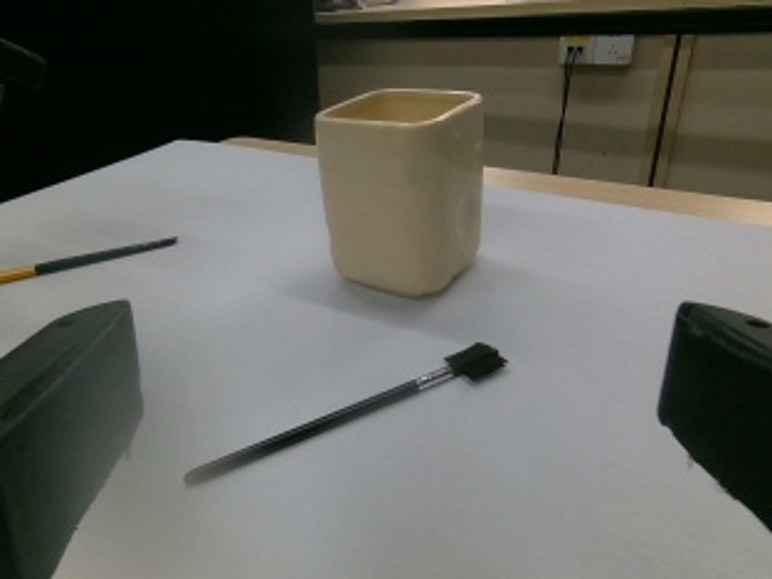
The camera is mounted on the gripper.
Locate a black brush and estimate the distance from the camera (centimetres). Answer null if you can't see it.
column 346, row 415, 25.3 cm
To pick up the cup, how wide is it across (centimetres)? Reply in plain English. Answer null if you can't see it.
It's about 9.8 cm across.
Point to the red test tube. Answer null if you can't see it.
null
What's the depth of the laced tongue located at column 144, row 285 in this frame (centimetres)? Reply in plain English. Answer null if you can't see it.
null
